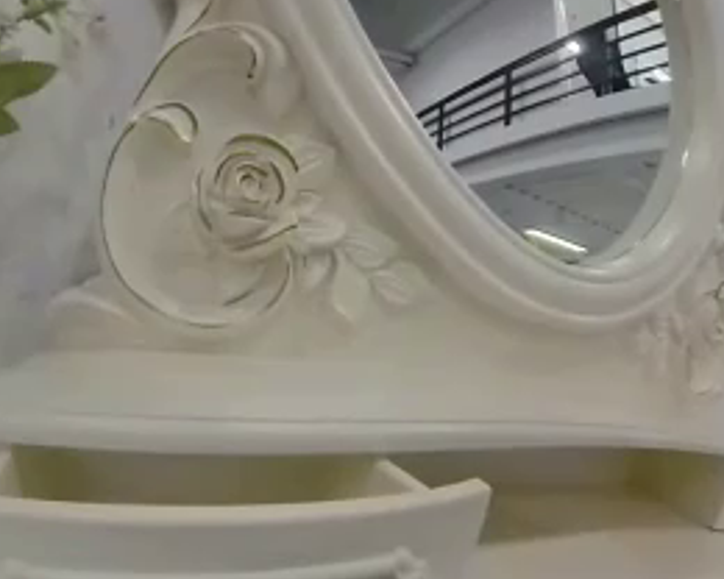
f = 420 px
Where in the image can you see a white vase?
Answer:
The camera can't see the white vase from here.
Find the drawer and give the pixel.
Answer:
(182,549)
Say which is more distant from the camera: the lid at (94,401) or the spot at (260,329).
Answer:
I can't see the lid here.
